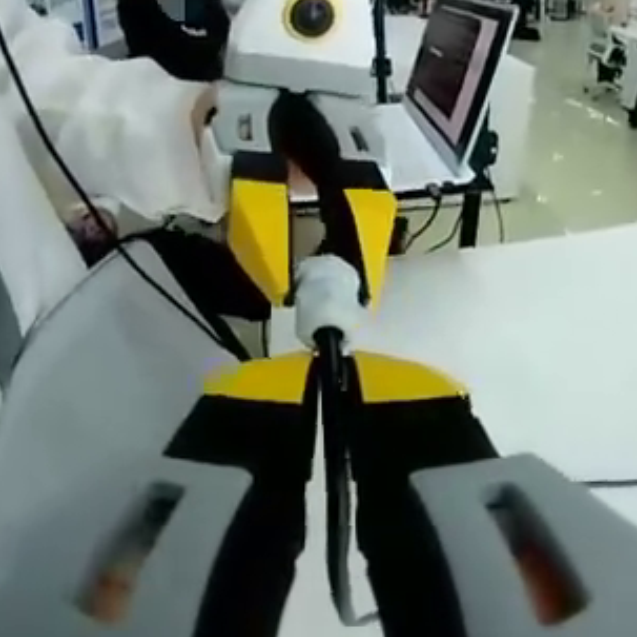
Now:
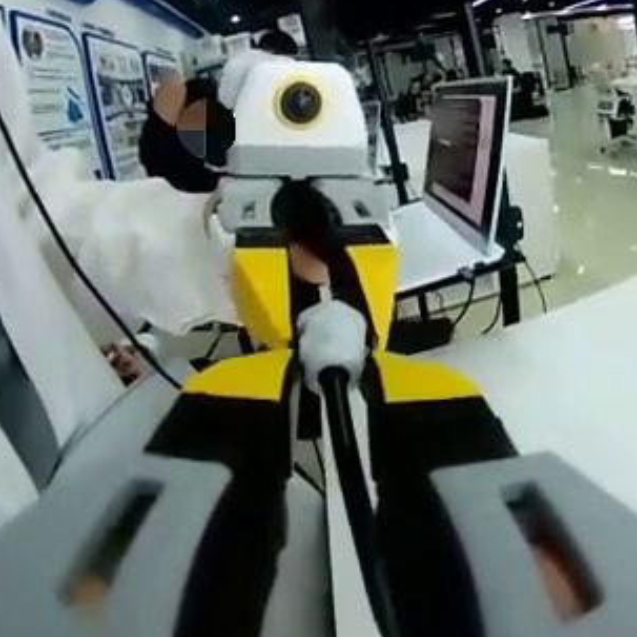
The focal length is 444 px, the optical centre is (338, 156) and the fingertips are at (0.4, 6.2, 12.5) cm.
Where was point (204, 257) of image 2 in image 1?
[188, 152]
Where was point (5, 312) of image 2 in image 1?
out of view
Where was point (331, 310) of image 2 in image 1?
[329, 264]
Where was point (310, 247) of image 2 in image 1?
[302, 165]
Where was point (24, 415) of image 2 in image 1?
out of view
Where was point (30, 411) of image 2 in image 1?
out of view
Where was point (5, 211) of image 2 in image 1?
out of view
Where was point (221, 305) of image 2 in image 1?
[198, 201]
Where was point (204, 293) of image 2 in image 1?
[182, 185]
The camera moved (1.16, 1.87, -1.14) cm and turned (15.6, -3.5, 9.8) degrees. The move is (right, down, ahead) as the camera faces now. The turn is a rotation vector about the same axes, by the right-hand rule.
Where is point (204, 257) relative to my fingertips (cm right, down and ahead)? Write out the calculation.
Same point in image 1: (188, 152)
Lens distortion: too large to triangulate
Depth ≈ 32.0 cm
Right of the camera ≈ -10.1 cm
Down from the camera ≈ 7.6 cm
Offset = (right, down, depth) - fingertips = (-10.1, 7.6, 32.0) - (0.4, 6.2, 12.5) = (-10.5, 1.4, 19.5) cm
If I closed now, would that point be between the fingertips? no
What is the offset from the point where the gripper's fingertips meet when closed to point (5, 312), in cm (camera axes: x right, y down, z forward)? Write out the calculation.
Same point in image 1: out of view, so can't triangulate
Depth ≈ 20.9 cm
Right of the camera ≈ -21.1 cm
Down from the camera ≈ 9.8 cm
Offset = (right, down, depth) - fingertips = (-21.1, 9.8, 20.9) - (0.4, 6.2, 12.5) = (-21.5, 3.6, 8.4) cm
If I closed now, would that point be between the fingertips? no
